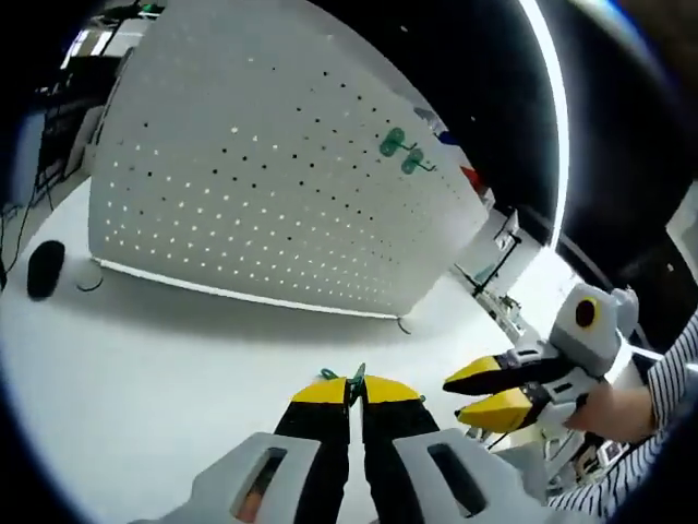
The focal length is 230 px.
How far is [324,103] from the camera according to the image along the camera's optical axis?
0.21m

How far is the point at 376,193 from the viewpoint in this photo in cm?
32.5

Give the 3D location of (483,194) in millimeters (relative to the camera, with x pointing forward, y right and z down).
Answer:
(3776, 2561, -1434)

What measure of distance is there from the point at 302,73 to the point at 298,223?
193 mm

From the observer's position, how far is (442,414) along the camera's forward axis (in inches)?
15.20

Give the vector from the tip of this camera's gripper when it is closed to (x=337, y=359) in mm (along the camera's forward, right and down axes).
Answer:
(242, -20, 101)

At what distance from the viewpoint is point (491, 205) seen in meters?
4.23

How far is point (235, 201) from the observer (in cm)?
24.2

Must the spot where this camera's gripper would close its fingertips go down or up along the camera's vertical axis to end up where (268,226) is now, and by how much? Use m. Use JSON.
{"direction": "up", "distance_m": 0.106}

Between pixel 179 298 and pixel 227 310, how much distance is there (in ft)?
0.25

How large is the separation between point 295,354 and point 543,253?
5.72m

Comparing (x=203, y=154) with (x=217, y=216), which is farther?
(x=217, y=216)

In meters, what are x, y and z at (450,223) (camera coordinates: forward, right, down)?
(0.450, 0.211, -0.097)

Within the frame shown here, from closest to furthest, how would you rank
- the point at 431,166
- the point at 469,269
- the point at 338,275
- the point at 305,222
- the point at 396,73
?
the point at 305,222 → the point at 431,166 → the point at 338,275 → the point at 396,73 → the point at 469,269

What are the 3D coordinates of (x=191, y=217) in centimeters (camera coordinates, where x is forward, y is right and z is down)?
(22.5, -19.2, -6.2)

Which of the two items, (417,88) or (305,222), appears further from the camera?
(417,88)

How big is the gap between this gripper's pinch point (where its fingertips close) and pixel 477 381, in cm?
9.7

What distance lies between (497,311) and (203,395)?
3450mm

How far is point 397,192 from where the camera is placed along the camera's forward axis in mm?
339

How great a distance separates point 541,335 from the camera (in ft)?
11.97

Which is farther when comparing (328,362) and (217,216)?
(328,362)

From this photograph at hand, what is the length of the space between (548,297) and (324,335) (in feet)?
18.00

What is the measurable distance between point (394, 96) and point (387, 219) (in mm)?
196

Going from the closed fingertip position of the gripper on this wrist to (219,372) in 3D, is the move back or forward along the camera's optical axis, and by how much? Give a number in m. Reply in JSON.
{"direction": "forward", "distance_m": 0.097}

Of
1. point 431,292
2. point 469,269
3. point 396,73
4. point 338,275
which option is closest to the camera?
point 338,275

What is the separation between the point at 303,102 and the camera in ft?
0.66

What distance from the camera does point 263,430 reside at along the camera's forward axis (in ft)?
0.64
